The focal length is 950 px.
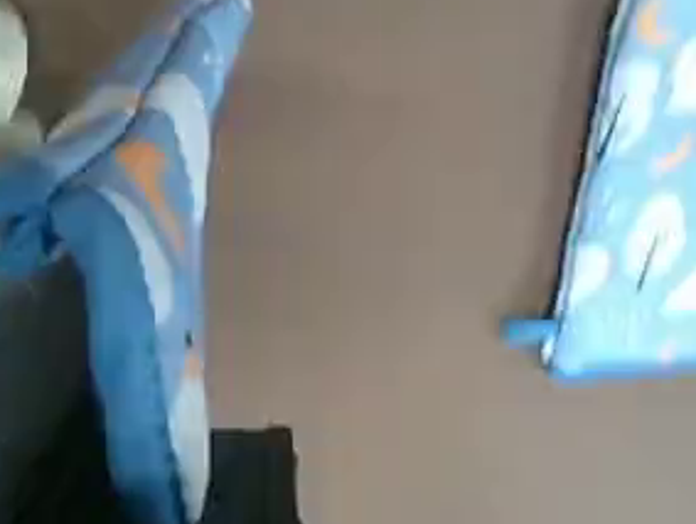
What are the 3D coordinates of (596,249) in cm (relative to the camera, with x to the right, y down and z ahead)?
(12.3, -0.7, 49.1)

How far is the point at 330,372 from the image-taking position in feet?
1.646

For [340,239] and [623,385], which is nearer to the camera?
[340,239]

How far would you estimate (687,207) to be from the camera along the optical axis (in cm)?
49.7

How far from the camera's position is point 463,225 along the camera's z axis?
47.9cm

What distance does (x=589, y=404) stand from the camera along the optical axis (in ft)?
1.908

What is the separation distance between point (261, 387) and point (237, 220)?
10.1 centimetres

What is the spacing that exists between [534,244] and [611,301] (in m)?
0.052

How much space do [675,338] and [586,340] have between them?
2.27 inches

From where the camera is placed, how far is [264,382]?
0.490 metres

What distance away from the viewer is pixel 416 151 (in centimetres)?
44.7

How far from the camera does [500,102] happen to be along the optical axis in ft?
1.471

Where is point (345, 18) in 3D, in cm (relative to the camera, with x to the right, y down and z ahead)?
(-0.2, -10.4, 39.9)

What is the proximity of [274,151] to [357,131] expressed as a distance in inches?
1.56

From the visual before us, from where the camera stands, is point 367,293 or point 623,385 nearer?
point 367,293

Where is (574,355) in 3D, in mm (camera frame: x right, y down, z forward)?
(119, 49, 527)

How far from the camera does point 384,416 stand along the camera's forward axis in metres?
0.532

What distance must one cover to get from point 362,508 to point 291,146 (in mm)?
241

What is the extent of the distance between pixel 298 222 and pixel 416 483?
20.0cm

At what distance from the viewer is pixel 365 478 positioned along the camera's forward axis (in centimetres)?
55.2
